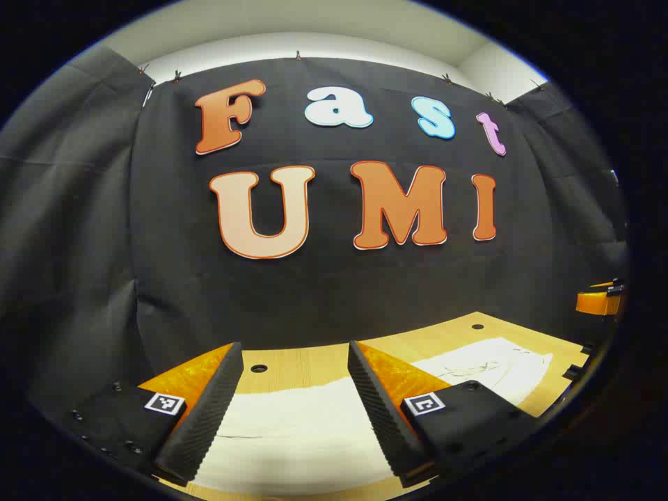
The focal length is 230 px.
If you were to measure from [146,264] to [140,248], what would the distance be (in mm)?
60

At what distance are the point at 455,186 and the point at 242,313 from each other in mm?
968

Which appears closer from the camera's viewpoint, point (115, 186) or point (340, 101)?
point (115, 186)

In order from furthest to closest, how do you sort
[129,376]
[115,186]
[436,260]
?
1. [436,260]
2. [115,186]
3. [129,376]

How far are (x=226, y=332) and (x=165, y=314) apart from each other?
0.764 feet

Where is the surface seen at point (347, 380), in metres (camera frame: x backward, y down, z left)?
(-0.528, 0.412, -0.055)

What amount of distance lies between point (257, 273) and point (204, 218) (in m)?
0.27

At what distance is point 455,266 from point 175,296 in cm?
105.4

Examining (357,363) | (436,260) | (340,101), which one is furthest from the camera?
(436,260)

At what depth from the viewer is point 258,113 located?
583mm

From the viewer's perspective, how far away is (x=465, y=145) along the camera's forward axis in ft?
2.48

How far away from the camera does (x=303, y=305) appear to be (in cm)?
72.5

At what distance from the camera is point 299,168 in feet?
2.11

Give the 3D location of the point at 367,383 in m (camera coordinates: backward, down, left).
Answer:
(-0.102, 0.082, -0.022)

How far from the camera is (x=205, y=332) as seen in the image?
0.64m

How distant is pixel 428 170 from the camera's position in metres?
0.73

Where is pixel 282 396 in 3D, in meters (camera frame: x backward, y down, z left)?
(-0.459, 0.438, 0.115)

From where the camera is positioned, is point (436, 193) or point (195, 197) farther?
point (436, 193)

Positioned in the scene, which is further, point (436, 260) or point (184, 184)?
point (436, 260)

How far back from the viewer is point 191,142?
553mm

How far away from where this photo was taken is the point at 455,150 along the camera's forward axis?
0.75m

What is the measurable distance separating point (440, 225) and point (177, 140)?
1001 mm

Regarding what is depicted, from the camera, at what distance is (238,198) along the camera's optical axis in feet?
2.04
